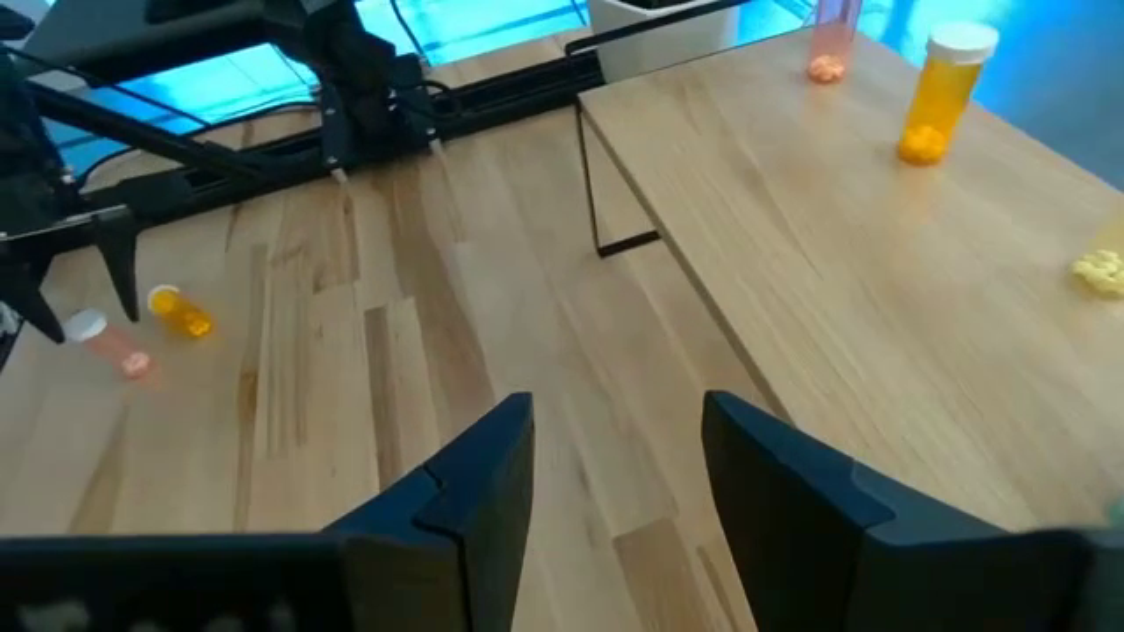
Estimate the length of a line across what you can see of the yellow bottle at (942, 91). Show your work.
True size: about 2.4 cm
Opposite edges: (919, 84), (968, 100)
Size in the image = sqrt((968 - 919)^2 + (100 - 84)^2) = 52 px
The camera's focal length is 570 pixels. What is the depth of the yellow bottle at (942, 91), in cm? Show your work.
Distance = focal length * true size / size in the image = 570 * 2.4 / 52 = 26.3 cm
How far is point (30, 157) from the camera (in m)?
0.339
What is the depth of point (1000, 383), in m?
0.209
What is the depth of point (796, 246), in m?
0.266
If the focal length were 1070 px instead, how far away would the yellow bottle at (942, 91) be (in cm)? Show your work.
Distance = focal length * true size / size in the image = 1070 * 2.4 / 52 = 49.4 cm
